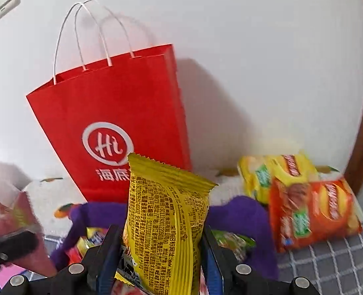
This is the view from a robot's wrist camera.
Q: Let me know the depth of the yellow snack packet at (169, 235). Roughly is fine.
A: Around 8 centimetres.
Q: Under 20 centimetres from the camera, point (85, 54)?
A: No.
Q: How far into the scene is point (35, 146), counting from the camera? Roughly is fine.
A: Around 45 centimetres.
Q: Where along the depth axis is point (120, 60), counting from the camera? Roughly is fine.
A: Around 33 centimetres.
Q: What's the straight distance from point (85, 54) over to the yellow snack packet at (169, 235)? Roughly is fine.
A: Around 37 centimetres.
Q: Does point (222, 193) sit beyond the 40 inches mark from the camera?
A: No.
